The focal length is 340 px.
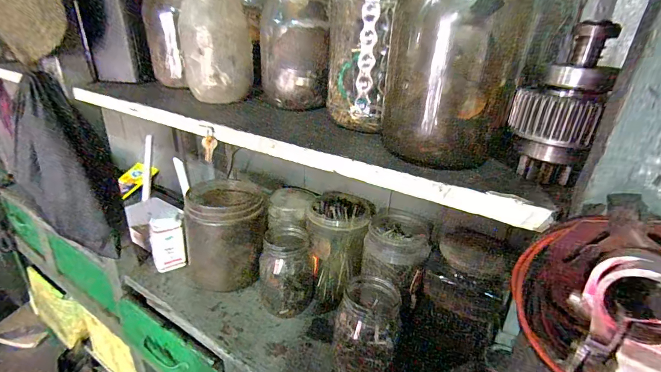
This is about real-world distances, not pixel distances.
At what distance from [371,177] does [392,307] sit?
235mm

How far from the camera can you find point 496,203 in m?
0.207

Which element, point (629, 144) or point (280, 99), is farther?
point (280, 99)

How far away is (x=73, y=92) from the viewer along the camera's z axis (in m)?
0.452

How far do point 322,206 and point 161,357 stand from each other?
0.356 m

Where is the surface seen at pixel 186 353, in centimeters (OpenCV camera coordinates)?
(-21.8, 25.3, 51.0)

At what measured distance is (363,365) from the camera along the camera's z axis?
0.407m

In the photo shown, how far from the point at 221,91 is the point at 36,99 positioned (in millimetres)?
251

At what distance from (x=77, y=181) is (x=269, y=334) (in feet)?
1.113

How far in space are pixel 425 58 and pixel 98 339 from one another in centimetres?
107.0

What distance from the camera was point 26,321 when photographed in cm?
167.2

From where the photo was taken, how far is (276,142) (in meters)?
0.296

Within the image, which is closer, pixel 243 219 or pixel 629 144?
pixel 629 144

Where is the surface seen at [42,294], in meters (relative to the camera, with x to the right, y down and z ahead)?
(-0.782, 0.295, 0.914)

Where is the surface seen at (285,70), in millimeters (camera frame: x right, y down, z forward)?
(-48, -122, 357)

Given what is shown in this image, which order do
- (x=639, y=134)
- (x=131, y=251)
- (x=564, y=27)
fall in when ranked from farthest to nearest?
(x=131, y=251) > (x=564, y=27) > (x=639, y=134)

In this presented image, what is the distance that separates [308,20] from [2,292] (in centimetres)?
211.2

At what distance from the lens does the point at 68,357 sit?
1.066 metres

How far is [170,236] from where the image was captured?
0.584m

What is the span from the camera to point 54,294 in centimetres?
87.9

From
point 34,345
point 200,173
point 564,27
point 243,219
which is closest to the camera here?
point 564,27

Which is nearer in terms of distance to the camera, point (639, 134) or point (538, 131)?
point (639, 134)

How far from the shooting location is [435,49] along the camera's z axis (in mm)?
223
